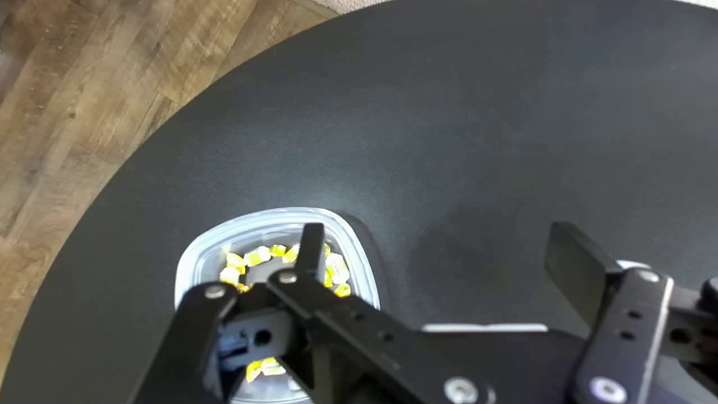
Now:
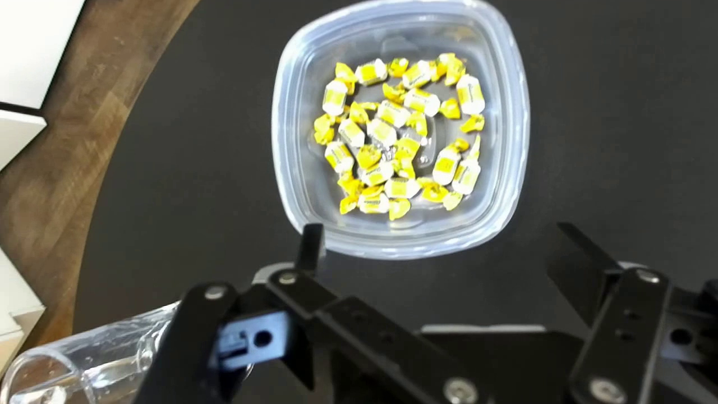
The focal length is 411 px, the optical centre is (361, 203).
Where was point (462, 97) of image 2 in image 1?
[331, 272]
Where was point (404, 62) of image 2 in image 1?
[282, 247]
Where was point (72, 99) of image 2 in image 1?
out of view
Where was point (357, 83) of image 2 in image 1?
[246, 266]
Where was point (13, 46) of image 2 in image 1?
out of view
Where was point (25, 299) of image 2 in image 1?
out of view
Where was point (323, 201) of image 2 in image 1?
hidden
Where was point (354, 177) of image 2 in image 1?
hidden
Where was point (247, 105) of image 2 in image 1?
[150, 290]
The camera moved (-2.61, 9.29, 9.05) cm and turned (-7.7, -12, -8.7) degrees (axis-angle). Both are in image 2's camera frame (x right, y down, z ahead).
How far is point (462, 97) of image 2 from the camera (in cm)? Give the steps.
In image 1: (331, 272)
Lens distortion: small
Without the rotation = (331, 272) rotated by (7.7, 12, 8.7) degrees = (411, 218)
Parallax in y = 218 − 97 = 121 px
Pixels from centre = 218 − 203 = 15 px
Depth = (focal length × move down − pixels from centre × move ahead) ÷ parallax = (411 × 9.29 − 15 × 9.05) ÷ 121 = (3818.19 − 135.75) ÷ 121 = 3682.44 ÷ 121 = 30.4 cm
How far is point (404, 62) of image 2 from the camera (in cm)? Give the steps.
In image 1: (282, 247)
Lens distortion: small
Without the rotation = (282, 247) rotated by (7.7, 12, 8.7) degrees = (368, 186)
Parallax in y = 186 − 62 = 124 px
Pixels from centre = 186 − 203 = -17 px
Depth = (focal length × move down − pixels from centre × move ahead) ÷ parallax = (411 × 9.29 − (-17) × 9.05) ÷ 124 = (3818.19 − (-153.85)) ÷ 124 = 3972.04 ÷ 124 = 32.0 cm
